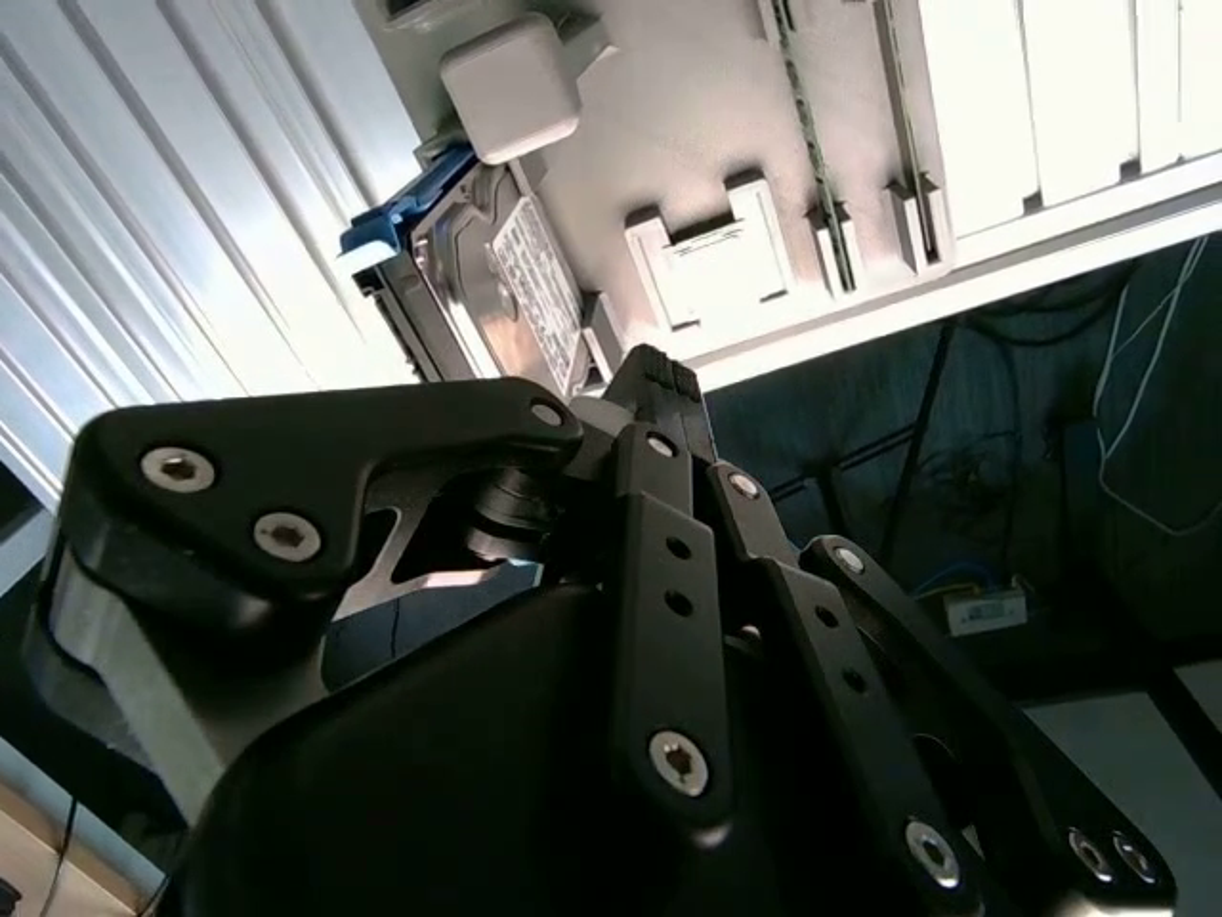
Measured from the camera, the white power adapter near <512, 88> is 7.4 in away.
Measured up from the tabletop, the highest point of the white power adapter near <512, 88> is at 5.6 in.
